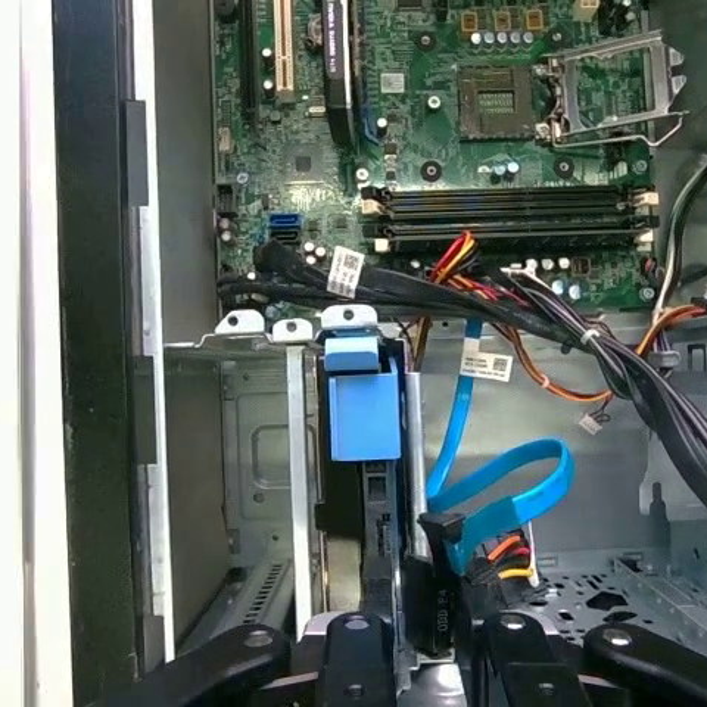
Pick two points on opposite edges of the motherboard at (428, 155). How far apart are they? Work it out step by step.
Actual size ~ 24.4 cm
Endpoints: (217, 155), (651, 155)
Apparent size = 651 - 217 = 434 px
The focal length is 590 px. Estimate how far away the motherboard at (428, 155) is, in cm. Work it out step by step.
Depth = focal length * actual size / apparent size = 590 * 24.4 / 434 = 33.2 cm
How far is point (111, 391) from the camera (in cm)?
16.6
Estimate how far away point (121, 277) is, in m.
0.17
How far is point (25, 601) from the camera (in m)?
0.34
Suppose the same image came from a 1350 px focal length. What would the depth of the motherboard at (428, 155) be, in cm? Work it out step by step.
Depth = focal length * actual size / apparent size = 1350 * 24.4 / 434 = 75.9 cm
